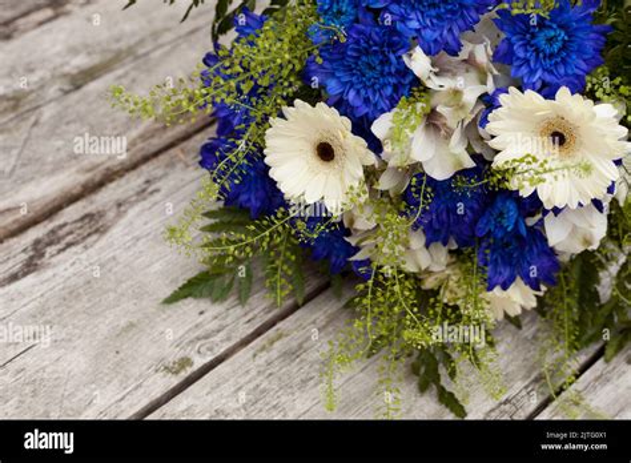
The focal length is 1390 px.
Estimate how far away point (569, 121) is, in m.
1.17
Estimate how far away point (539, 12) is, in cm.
114.1
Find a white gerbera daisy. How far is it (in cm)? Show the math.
Pixel: (316, 154)
Edges: (280, 117), (348, 193)
Size in pixels = √((348 - 280)² + (193 - 117)²) = 102 px
True size ≈ 9.0 cm
Distance = focal length × true size / size in pixels = 1390 × 9.0 / 102 = 122.6 cm
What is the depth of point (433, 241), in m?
1.27
